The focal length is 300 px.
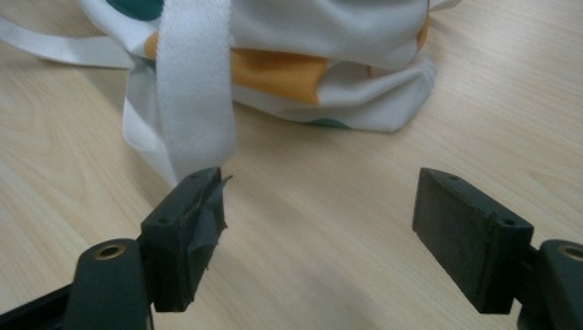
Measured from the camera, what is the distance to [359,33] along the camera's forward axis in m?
0.140

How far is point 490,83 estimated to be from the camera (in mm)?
242

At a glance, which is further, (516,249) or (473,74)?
(473,74)

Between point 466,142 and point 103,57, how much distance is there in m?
0.273

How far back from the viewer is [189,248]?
0.228 feet

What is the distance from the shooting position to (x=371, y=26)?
142mm

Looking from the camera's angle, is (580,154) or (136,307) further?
(580,154)

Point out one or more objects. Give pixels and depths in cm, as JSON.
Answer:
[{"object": "strap", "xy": [194, 83], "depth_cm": 9.7}]

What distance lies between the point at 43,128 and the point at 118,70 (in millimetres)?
69

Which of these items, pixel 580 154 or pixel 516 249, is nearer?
pixel 516 249

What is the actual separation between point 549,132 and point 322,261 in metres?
0.191

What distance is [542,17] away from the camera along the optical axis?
319 millimetres

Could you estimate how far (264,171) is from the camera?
0.179 m

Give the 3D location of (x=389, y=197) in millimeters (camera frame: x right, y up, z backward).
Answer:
(56, -19, -171)

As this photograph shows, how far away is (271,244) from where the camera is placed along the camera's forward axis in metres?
0.152

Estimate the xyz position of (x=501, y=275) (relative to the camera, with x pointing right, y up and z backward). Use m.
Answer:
(0.048, -0.025, -0.068)

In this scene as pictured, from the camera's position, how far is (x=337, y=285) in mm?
140

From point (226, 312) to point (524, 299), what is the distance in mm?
111
